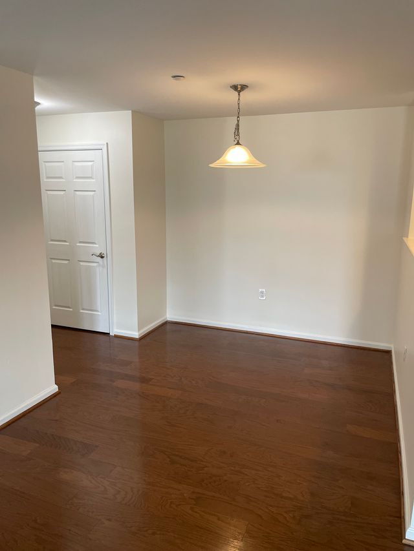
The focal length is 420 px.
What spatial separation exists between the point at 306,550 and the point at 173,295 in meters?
3.41

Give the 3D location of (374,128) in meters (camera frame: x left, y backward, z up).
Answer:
(-1.57, -3.91, 1.38)

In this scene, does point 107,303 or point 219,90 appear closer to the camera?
point 219,90

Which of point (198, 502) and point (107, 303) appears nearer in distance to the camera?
point (198, 502)

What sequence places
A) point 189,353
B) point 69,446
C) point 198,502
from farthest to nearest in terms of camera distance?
point 189,353 > point 69,446 > point 198,502

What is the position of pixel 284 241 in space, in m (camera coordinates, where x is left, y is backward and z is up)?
(-0.83, -4.42, 0.36)

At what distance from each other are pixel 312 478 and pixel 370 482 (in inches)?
12.6

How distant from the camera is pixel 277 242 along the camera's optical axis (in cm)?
445

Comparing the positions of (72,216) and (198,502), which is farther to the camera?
(72,216)

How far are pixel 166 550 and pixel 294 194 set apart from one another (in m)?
3.37

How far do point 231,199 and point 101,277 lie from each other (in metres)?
1.66

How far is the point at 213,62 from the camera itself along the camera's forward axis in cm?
244

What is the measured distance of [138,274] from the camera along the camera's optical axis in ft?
14.5

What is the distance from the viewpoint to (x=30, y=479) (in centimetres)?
235

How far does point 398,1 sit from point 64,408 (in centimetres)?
312

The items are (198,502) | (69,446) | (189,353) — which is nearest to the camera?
(198,502)

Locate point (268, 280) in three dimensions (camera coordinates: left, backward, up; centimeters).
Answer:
(-68, -457, -6)

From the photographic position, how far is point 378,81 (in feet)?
9.39

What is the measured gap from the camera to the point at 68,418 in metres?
2.98

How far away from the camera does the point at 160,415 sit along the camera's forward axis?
3.02 meters

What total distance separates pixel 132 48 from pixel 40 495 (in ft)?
7.99

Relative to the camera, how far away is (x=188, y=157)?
4.64m

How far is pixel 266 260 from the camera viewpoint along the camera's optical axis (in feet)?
14.9
